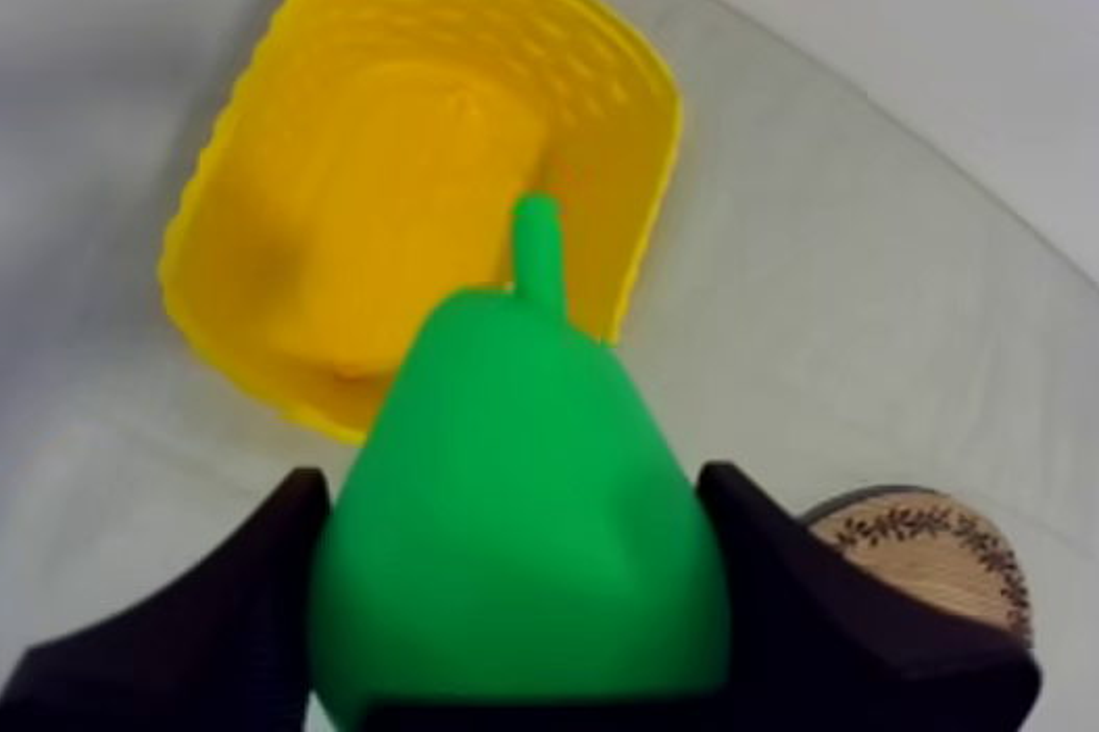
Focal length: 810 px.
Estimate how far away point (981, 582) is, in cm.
48.1
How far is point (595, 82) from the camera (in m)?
0.37
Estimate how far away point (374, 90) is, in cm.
42.2
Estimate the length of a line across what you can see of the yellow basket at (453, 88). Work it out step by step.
Physical span ≈ 18.9 cm
Opposite edges: (232, 101), (626, 298)
Span in the image = sqrt((626 - 232)^2 + (298 - 101)^2) = 441 px
